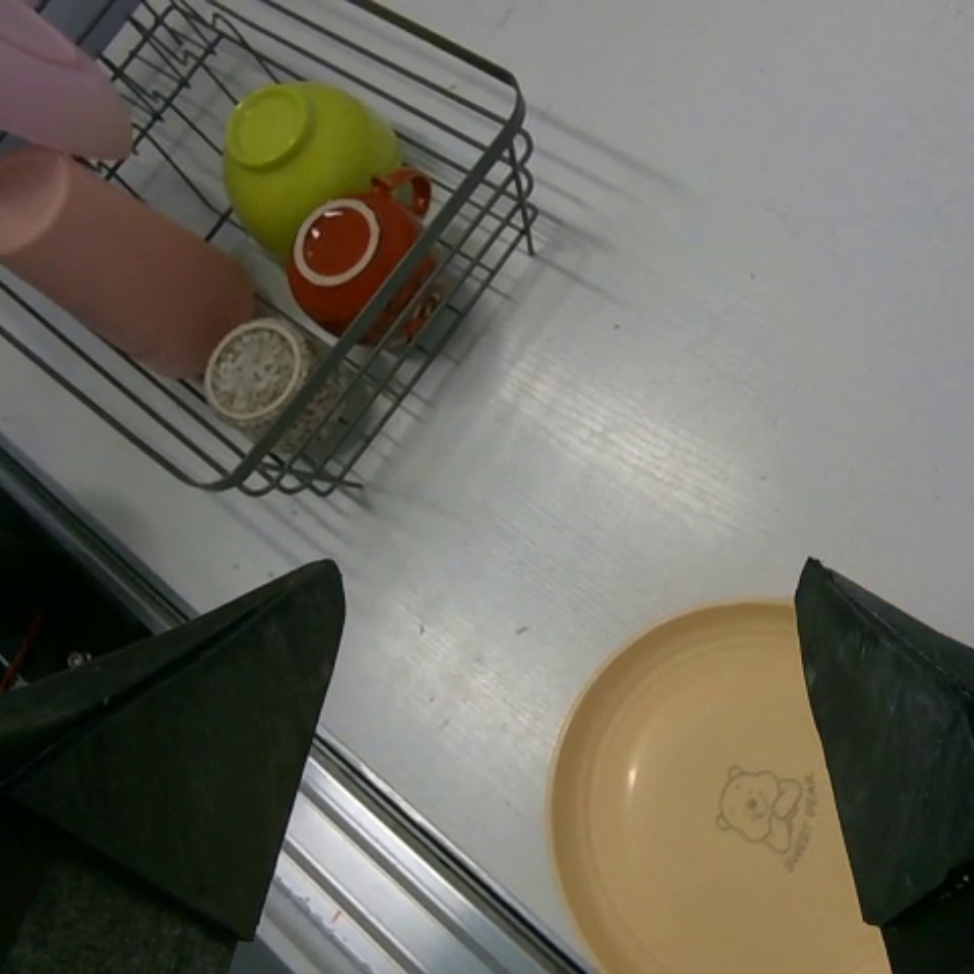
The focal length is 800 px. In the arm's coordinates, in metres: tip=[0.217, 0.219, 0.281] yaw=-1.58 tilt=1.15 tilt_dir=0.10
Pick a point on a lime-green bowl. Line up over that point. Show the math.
Lime-green bowl: at (305, 143)
Where the gripper would land: (719, 656)
Error right in the image ≈ -0.209 m
Error up in the image ≈ 0.274 m
Image right, in the arm's axes = (cos(yaw), sin(yaw)) = (cos(-1.58), sin(-1.58)) = (-0.009, -1.000)
Image up, in the arm's axes = (-sin(yaw), cos(yaw)) = (1.000, -0.009)
Move = error right · image right + error up · image up = -0.209 · (-0.009, -1.000) + 0.274 · (1.000, -0.009) = (0.276, 0.207) m
New position = tip + move = (0.217, 0.219) + (0.276, 0.207) = (0.493, 0.426) m
Distance to move = √(0.276² + 0.207²) = 0.345 m
Lined up to begin with (within 0.02 m)? 0.345 ≥ 0.02, so no
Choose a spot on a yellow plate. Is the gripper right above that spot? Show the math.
Yellow plate: at (697, 843)
Where the gripper would land: (719, 656)
Error right in the image ≈ -0.014 m
Error up in the image ≈ -0.089 m
Image right, in the arm's axes = (cos(yaw), sin(yaw)) = (cos(-1.58), sin(-1.58)) = (-0.009, -1.000)
Image up, in the arm's axes = (-sin(yaw), cos(yaw)) = (1.000, -0.009)
Move = error right · image right + error up · image up = -0.014 · (-0.009, -1.000) + (-0.089) · (1.000, -0.009) = (-0.089, 0.015) m
New position = tip + move = (0.217, 0.219) + (-0.089, 0.015) = (0.128, 0.234) m
Distance to move = √((-0.089)² + 0.015²) = 0.090 m
Lined up (within 0.02 m)? 0.090 ≥ 0.02, so no
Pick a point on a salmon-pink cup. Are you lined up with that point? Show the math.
Salmon-pink cup: at (120, 264)
Where the gripper would land: (719, 656)
Error right in the image ≈ -0.282 m
Error up in the image ≈ 0.189 m
Image right, in the arm's axes = (cos(yaw), sin(yaw)) = (cos(-1.58), sin(-1.58)) = (-0.009, -1.000)
Image up, in the arm's axes = (-sin(yaw), cos(yaw)) = (1.000, -0.009)
Move = error right · image right + error up · image up = -0.282 · (-0.009, -1.000) + 0.189 · (1.000, -0.009) = (0.192, 0.280) m
New position = tip + move = (0.217, 0.219) + (0.192, 0.280) = (0.409, 0.499) m
Distance to move = √(0.192² + 0.280²) = 0.340 m
Lined up (within 0.02 m)? 0.340 ≥ 0.02, so no
